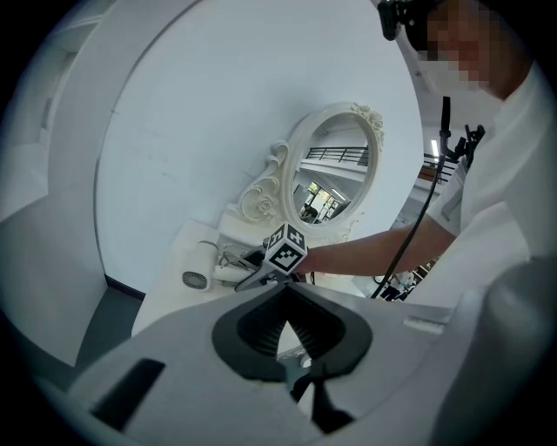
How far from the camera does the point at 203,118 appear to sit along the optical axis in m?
0.321

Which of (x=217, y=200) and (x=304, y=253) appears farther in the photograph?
(x=217, y=200)

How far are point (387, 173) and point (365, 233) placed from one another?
0.432 meters

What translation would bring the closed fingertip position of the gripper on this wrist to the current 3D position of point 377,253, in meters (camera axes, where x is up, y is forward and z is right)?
(-0.011, 0.115, 0.185)

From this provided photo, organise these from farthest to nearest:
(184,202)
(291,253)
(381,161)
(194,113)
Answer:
(381,161)
(184,202)
(194,113)
(291,253)

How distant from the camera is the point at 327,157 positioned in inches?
21.05

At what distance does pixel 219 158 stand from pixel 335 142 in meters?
0.488

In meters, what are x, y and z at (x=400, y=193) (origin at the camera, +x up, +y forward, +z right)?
(0.230, 0.839, 0.979)

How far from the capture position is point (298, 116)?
41.4 centimetres

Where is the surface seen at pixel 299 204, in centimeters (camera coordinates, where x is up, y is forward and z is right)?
(8.0, 58.2, 8.6)

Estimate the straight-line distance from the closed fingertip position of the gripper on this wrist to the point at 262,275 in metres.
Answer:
0.199

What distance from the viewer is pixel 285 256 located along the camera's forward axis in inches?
9.96

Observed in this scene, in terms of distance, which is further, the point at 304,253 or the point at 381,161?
the point at 381,161

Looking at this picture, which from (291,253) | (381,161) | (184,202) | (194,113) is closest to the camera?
(291,253)

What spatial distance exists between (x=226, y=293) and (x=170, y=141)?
1.635 feet

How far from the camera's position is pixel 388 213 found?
0.875m

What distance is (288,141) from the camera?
0.435 meters

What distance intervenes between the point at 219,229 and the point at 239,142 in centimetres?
29.7

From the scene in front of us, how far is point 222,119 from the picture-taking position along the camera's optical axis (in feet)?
1.120

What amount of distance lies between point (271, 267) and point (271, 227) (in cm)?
28.3

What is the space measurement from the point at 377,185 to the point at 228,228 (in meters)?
0.835

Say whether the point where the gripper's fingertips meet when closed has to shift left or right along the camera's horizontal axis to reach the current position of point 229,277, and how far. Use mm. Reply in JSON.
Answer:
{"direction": "left", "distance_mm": 133}

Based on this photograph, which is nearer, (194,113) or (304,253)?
(304,253)

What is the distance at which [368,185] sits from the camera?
64.3 cm

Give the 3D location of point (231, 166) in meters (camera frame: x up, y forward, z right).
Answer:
(0.190, 0.417, -0.167)

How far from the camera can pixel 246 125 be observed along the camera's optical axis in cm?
37.1

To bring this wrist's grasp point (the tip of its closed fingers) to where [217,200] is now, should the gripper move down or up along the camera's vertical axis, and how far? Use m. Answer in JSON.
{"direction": "up", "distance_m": 0.131}
